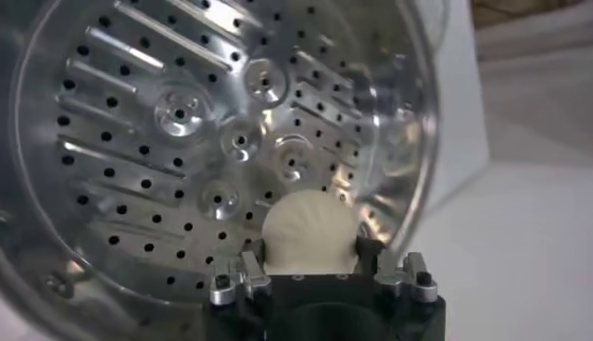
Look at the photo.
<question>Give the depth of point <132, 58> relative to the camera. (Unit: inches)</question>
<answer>8.1in from the camera.</answer>
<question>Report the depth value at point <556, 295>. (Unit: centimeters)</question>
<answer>38.0cm.</answer>
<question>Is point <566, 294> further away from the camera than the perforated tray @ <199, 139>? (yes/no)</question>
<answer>Yes</answer>
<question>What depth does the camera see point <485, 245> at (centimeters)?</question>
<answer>48.5cm or so.</answer>
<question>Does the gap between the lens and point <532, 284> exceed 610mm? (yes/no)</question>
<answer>No</answer>
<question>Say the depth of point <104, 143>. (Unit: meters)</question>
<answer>Close to 0.207m.</answer>
